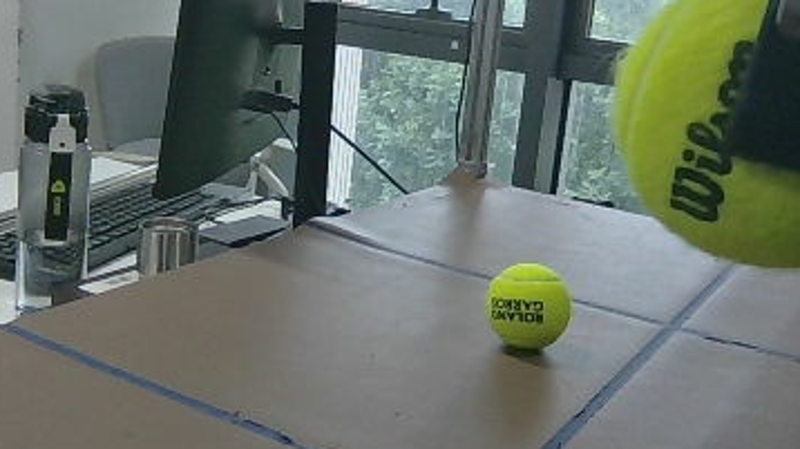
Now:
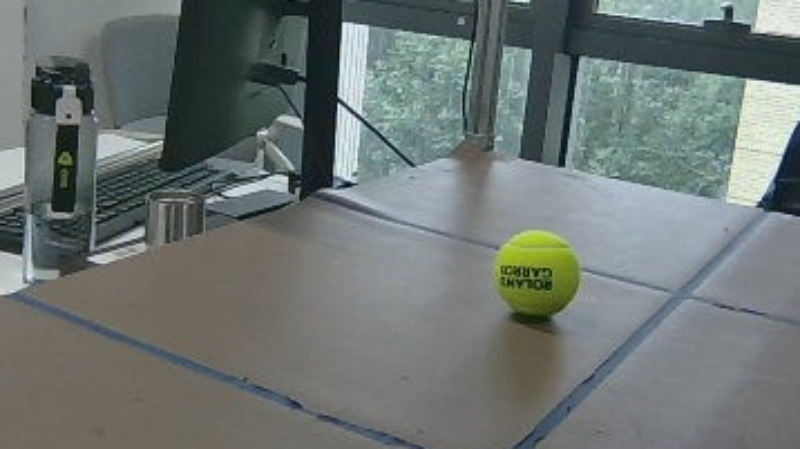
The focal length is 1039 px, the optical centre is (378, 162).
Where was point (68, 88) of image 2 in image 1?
[62, 116]
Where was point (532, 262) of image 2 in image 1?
[524, 295]
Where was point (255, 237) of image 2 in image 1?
[248, 267]
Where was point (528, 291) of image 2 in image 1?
[519, 324]
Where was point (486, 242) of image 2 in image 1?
[478, 272]
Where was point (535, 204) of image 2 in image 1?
[527, 233]
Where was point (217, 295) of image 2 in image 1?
[209, 327]
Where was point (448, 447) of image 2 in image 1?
out of view
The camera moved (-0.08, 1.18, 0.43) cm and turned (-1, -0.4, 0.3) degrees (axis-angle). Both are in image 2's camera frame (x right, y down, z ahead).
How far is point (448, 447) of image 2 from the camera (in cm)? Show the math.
Match in image 1: out of view, so can't triangulate
Estimated depth ≈ 60.5 cm
